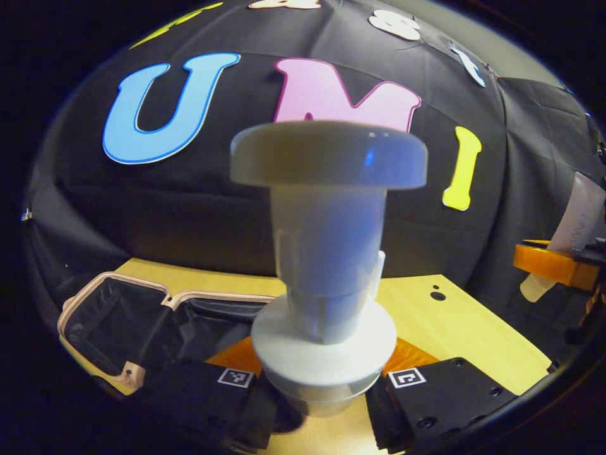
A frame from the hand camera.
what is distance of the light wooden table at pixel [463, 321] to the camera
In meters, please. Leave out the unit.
0.393
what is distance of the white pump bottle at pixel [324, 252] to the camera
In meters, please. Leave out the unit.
0.049
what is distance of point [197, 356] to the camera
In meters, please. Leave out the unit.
0.248
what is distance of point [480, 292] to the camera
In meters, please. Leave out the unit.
0.654
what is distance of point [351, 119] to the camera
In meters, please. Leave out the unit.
0.366
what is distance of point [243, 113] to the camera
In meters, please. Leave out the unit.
0.326
